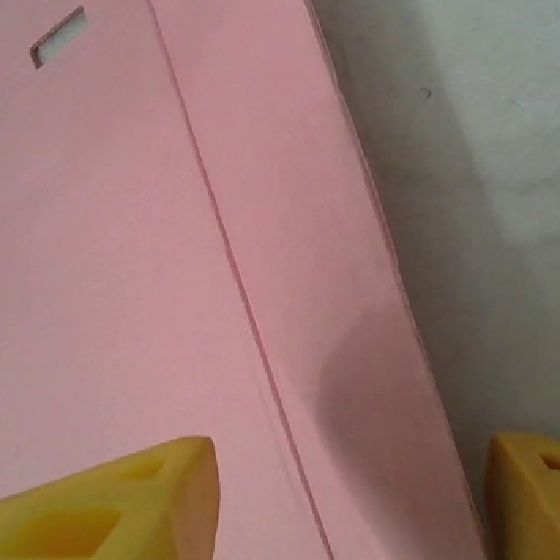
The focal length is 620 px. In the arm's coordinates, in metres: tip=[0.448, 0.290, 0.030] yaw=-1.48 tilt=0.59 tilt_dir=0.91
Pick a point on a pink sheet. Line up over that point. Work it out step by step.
Pink sheet: pixel (79, 251)
Spot straight below the gripper: (372, 449)
Gap right in the image: about -0.072 m
Gap up in the image: about 0.030 m
Image right, in the arm's axes = (cos(yaw), sin(yaw)) = (cos(-1.48), sin(-1.48)) = (0.091, -0.996)
Image up, in the arm's axes = (-sin(yaw), cos(yaw)) = (0.996, 0.091)
Move = gap right * image right + gap up * image up = -0.072 * (0.091, -0.996) + 0.030 * (0.996, 0.091) = (0.023, 0.074) m
Target = tip + move = (0.448, 0.290) + (0.023, 0.074) = (0.471, 0.364) m
Length of the move = sqrt(0.023^2 + 0.074^2) = 0.077 m
Already lined up (within 0.02 m)? 0.077 >= 0.02, so no
